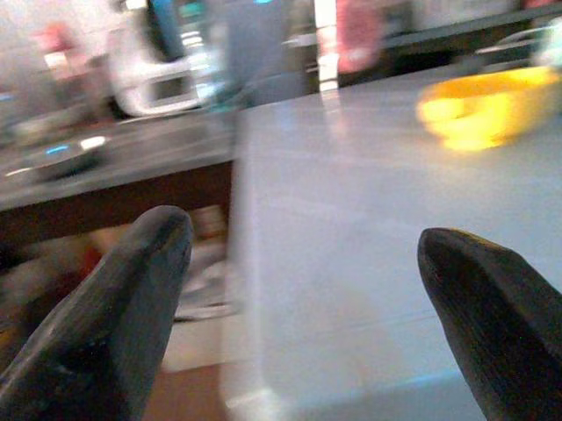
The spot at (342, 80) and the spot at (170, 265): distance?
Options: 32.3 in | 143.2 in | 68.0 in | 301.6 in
32.3 in
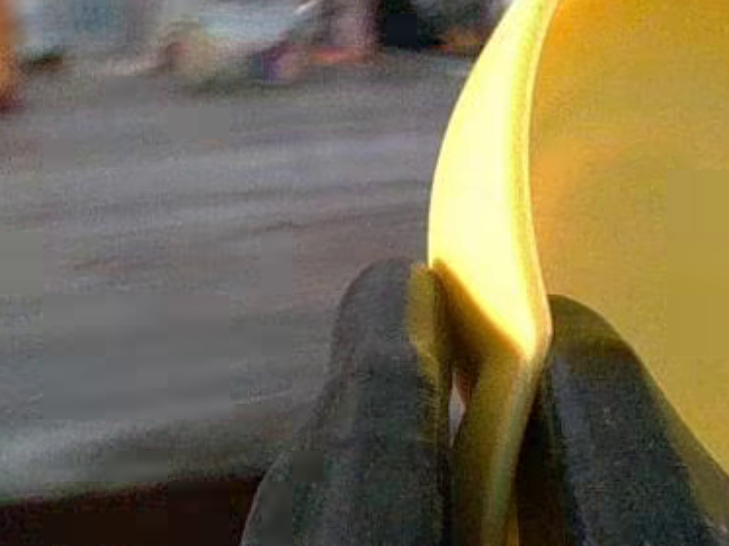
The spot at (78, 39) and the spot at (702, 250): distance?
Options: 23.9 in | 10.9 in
23.9 in
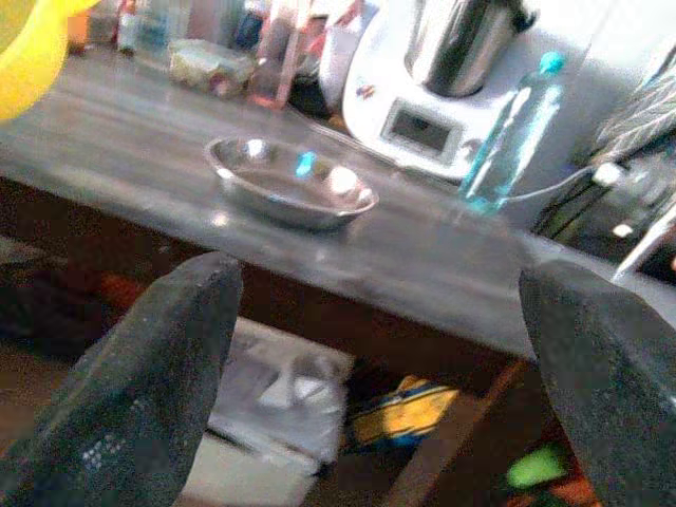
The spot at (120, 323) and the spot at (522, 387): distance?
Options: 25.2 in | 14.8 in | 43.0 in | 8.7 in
14.8 in
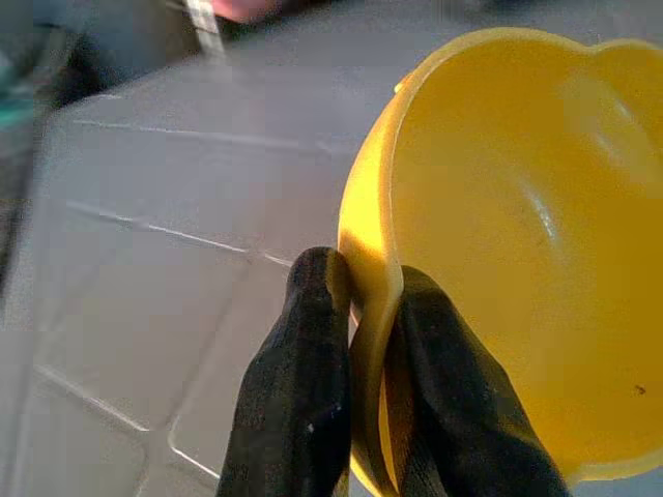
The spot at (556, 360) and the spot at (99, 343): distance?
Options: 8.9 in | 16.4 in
8.9 in
